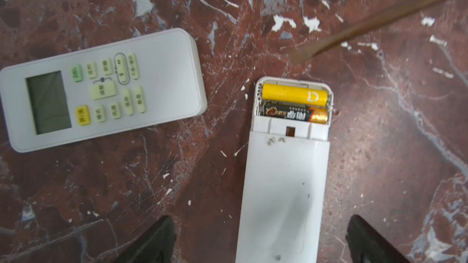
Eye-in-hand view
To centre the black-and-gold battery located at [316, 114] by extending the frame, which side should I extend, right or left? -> Right.
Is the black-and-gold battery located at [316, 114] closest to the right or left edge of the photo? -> Right.
